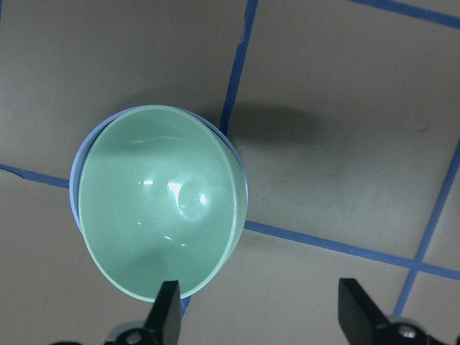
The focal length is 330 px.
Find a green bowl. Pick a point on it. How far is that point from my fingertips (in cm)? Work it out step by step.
Where the fingertips would meet: pixel (257, 293), depth ≈ 16.0 cm
Green bowl: pixel (159, 200), depth ≈ 33.8 cm
Ahead = object depth − fingertip depth = 33.8 − 16.0 = 17.8 cm
Right of the fingertips ≈ -8.6 cm
Down from the fingertips ≈ -3.0 cm
Distance = √(ahead² + right² + down²) = √(17.8² + (-8.6)² + (-3.0)²) = 20.0 cm
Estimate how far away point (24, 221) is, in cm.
35.9
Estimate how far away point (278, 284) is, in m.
0.366
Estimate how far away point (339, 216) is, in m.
0.351
